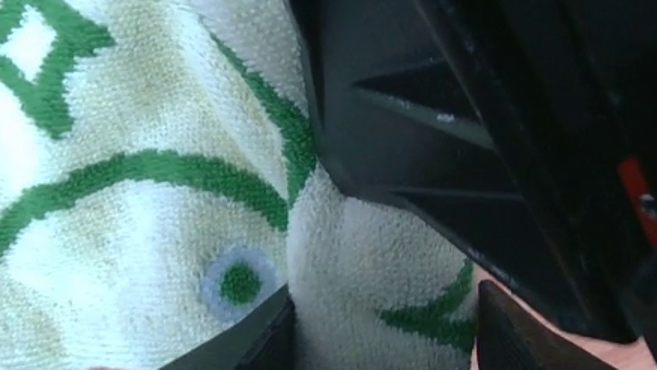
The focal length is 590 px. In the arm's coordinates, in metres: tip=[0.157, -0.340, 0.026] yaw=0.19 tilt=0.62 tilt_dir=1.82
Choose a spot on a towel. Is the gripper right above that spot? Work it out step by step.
Towel: at (118, 182)
Spot straight below the gripper: (392, 301)
Offset right in the image ~ -0.070 m
Offset up in the image ~ 0.030 m
Image right, in the arm's axes = (cos(yaw), sin(yaw)) = (cos(0.19), sin(0.19)) = (0.982, 0.189)
Image up, in the arm's axes = (-sin(yaw), cos(yaw)) = (-0.189, 0.982)
Move = offset right * image right + offset up * image up = -0.070 * (0.982, 0.189) + 0.030 * (-0.189, 0.982) = (-0.074, 0.016) m
Target = tip + move = (0.157, -0.340) + (-0.074, 0.016) = (0.083, -0.324) m
Distance to move = sqrt((-0.074)**2 + 0.016**2) = 0.076 m
Lined up (within 0.02 m)? 0.076 >= 0.02, so no
